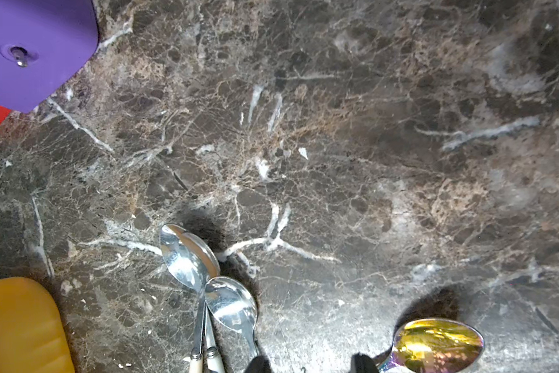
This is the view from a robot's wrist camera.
### Say whether the spoon seen at (x=228, y=298) is less than 20 centimeters from the pincer tips. (yes/no)
Yes

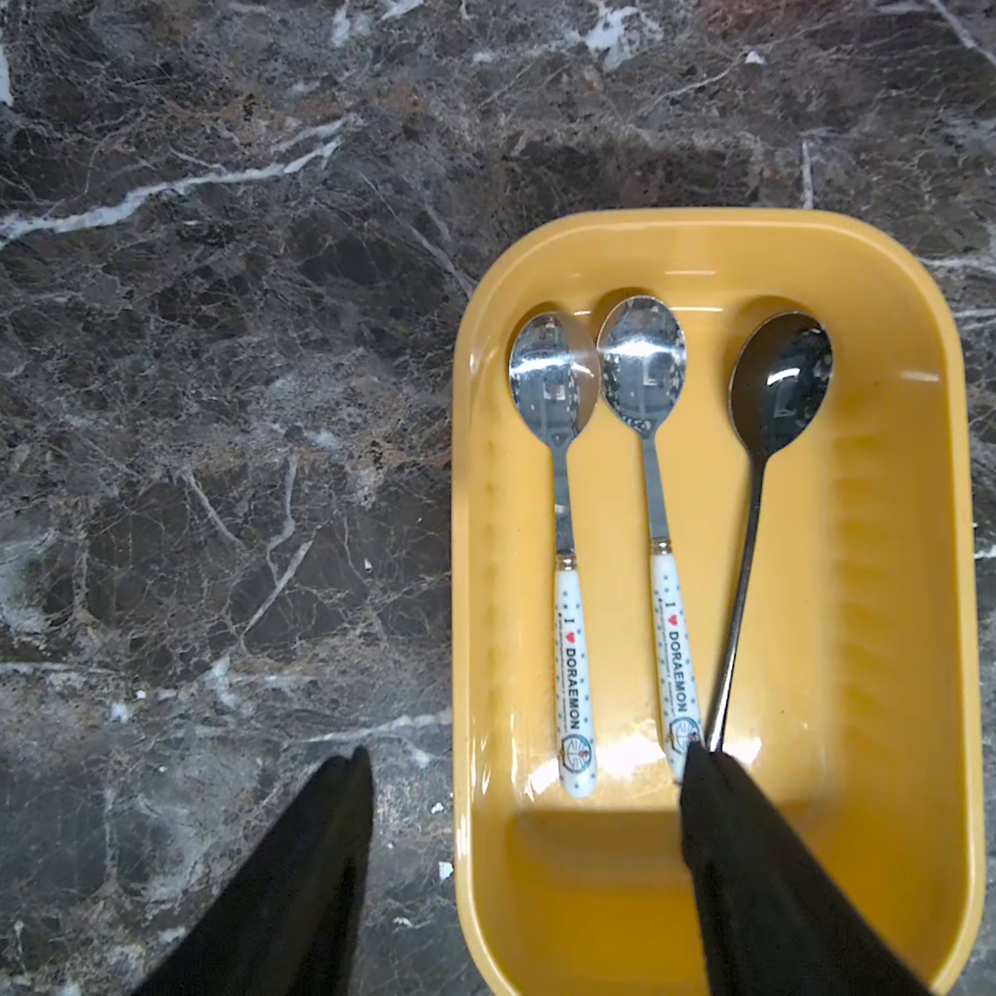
### Say whether the shallow yellow plastic storage box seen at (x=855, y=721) is less than 30 centimeters from the pincer tips. (yes/no)
Yes

